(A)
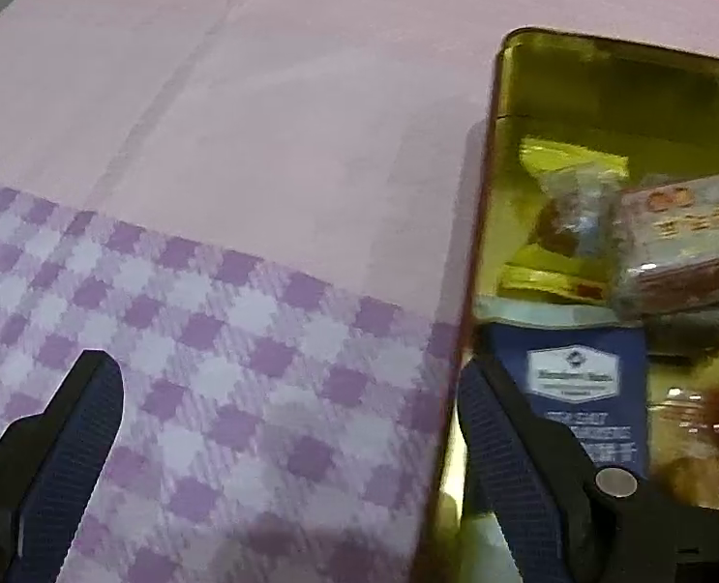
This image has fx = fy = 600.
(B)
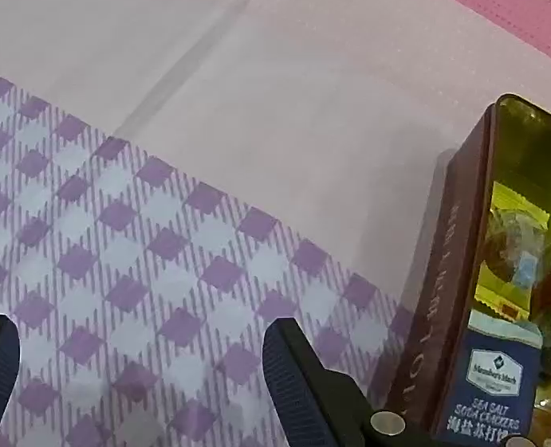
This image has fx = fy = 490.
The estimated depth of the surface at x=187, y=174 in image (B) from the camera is 20.9 cm.
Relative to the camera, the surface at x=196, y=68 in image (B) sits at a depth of 24.2 cm.
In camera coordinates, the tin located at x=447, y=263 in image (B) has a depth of 18.8 cm.
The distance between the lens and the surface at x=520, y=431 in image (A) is 9.2 cm.
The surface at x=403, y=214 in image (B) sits 22.2 cm from the camera.
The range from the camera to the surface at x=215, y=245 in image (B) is 19.5 cm.
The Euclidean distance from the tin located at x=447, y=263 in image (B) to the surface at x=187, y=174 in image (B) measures 11.6 cm.
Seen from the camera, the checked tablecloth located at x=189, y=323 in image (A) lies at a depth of 19.7 cm.
